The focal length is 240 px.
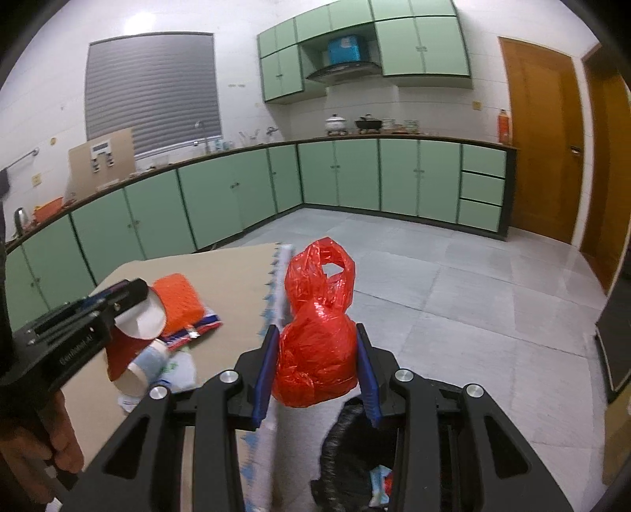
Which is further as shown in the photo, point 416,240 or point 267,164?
point 267,164

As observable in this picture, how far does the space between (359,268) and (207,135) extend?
2.054m

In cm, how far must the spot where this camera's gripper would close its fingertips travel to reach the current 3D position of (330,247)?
5.0

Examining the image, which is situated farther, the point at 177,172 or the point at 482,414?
the point at 177,172

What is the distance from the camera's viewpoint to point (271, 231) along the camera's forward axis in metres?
2.192

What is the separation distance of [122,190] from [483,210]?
8.899 ft

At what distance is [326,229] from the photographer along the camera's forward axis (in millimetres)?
2090

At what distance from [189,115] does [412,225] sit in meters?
2.402

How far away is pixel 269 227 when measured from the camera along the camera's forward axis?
229.8 centimetres

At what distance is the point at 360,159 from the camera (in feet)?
6.808

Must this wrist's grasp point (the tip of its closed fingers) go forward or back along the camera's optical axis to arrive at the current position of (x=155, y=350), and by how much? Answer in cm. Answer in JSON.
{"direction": "forward", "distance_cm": 11.3}

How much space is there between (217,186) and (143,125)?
1.028 meters

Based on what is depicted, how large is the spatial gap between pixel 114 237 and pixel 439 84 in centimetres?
304.0

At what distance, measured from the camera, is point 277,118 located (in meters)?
2.721

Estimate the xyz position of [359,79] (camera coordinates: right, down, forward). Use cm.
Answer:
(48.6, -214.9, 210.3)

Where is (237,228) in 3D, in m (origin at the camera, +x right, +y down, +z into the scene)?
(-0.706, -0.354, 2.068)

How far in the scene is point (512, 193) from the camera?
1.380 m

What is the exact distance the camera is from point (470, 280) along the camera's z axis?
1.199 metres

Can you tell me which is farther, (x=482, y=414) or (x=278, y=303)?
(x=278, y=303)

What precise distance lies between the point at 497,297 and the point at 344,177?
1.771 metres

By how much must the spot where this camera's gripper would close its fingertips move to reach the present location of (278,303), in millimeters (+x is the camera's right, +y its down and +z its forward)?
(-58, 17, 227)

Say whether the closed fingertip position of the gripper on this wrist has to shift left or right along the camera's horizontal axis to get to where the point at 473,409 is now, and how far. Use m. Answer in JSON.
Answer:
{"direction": "right", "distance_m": 0.048}

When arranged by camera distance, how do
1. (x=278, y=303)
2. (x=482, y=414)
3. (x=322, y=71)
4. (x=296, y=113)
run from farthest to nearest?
(x=296, y=113) > (x=322, y=71) > (x=278, y=303) > (x=482, y=414)

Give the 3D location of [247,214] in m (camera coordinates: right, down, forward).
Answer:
(-0.631, -0.498, 2.129)

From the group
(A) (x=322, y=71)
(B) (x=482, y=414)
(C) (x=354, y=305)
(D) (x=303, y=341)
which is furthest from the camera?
(A) (x=322, y=71)

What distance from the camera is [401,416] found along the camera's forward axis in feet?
0.207

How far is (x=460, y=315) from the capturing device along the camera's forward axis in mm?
983
